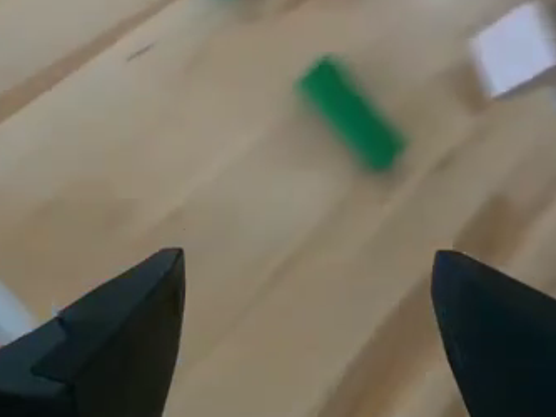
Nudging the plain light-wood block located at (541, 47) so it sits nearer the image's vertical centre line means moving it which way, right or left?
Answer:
Left.
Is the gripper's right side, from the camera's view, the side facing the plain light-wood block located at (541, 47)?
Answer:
Yes.
